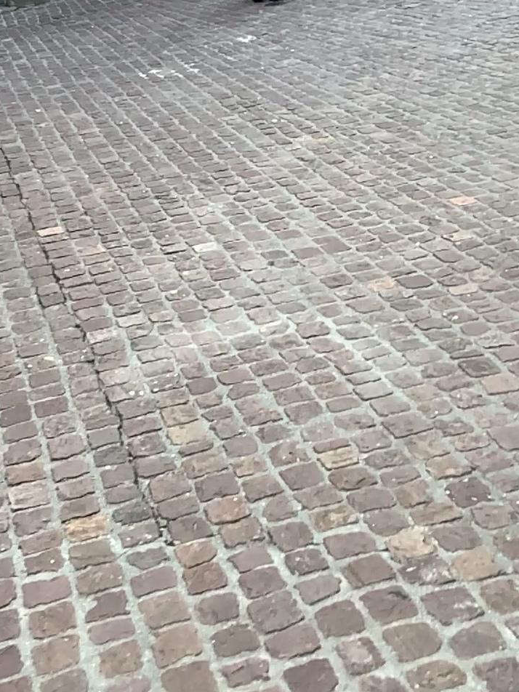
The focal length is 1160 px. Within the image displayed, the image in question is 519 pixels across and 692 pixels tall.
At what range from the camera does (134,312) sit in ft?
12.4

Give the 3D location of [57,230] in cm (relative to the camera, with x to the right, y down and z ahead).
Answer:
(-80, -46, 459)

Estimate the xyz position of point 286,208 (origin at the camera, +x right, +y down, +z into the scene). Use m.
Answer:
(0.11, -0.54, 4.55)

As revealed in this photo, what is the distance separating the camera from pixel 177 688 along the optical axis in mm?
2150

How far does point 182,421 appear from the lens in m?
3.07

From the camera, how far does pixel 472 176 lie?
4701 millimetres

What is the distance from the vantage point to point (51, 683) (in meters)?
2.19

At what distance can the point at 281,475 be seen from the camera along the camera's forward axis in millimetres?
2777

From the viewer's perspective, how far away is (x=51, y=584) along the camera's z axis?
247 cm

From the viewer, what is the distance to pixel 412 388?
122 inches

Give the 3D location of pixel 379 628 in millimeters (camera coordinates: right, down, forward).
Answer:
(226, 532, 2232)

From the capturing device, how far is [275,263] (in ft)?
13.2

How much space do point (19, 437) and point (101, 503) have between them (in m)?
0.45
